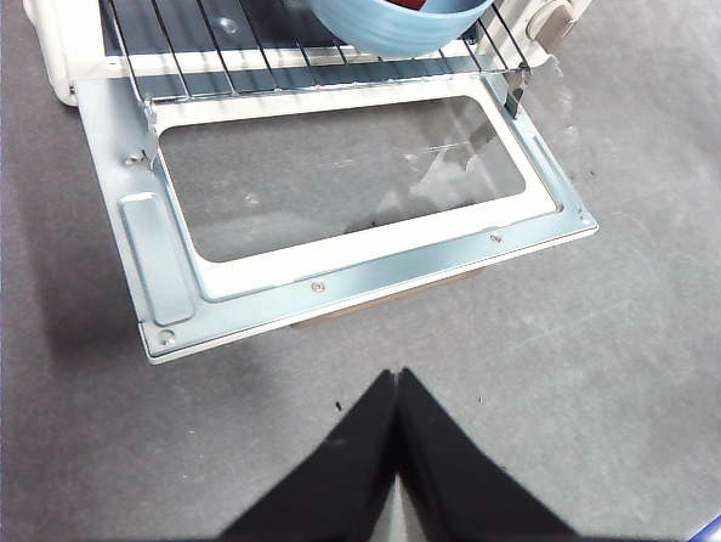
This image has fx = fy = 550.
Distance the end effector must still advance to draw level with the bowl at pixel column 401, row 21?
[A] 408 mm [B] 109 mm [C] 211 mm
C
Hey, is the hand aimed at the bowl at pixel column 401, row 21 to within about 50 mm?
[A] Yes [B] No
B
